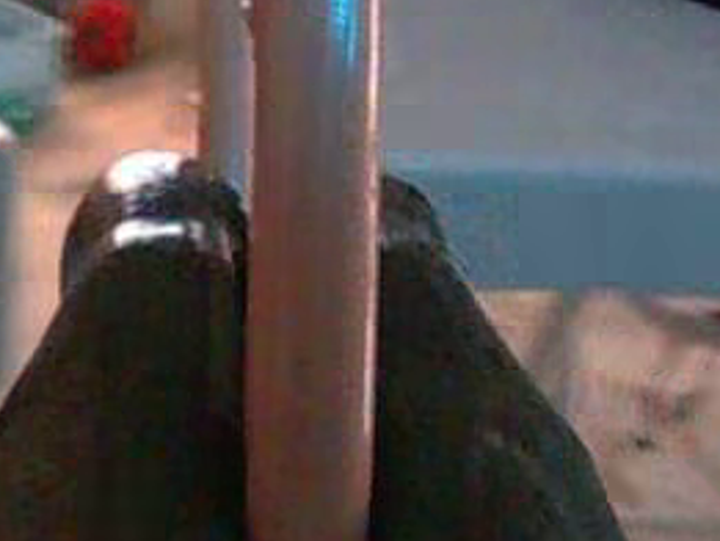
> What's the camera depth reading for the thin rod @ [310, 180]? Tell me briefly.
Estimated at 60 mm.
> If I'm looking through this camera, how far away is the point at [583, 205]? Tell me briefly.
Close to 297 mm.
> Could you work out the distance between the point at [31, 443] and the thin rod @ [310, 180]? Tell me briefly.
It's about 21 mm.
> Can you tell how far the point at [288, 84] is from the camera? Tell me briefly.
Around 60 mm.
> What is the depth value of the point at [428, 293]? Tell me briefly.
Maybe 73 mm.
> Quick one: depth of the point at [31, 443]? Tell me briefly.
Maybe 61 mm.
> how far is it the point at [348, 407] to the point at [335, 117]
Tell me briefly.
That's roughly 15 mm.
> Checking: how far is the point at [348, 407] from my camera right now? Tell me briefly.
About 61 mm.
